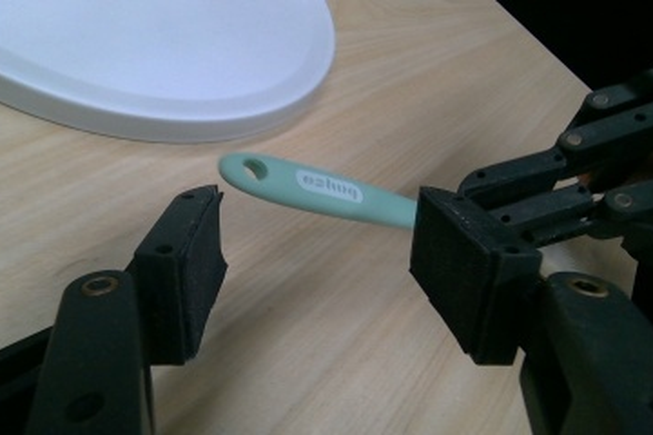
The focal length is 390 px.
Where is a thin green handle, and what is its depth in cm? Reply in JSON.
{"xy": [292, 185], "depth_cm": 10.4}
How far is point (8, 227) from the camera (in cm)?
11.0
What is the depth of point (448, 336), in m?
0.157
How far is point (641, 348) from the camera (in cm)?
5.4
